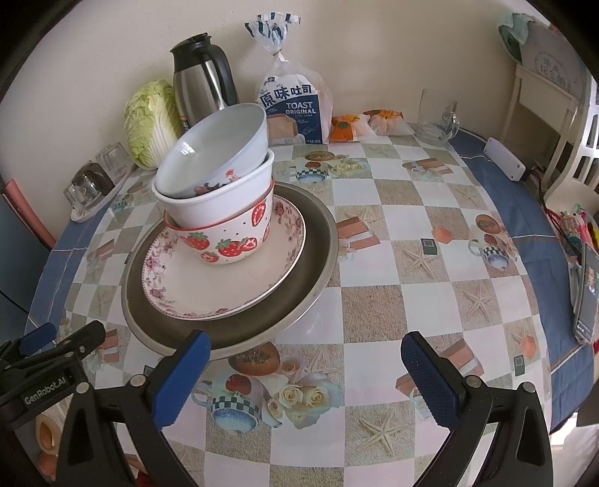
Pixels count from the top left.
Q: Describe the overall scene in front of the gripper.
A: A table with a patterned, checked cover stands against a plain wall, with a stack of dishes resting in a round metal pan. Behind the stack are a leafy cabbage, a metal jug with a black handle, bagged food and a clear glass mug. White furniture is partly visible on the right.
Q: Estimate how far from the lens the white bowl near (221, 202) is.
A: approx. 0.160 metres
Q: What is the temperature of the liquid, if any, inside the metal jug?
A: The photo can't show whether the jug holds any liquid or how warm it is.
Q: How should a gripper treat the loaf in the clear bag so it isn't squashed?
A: Grip it gently, without squeezing.
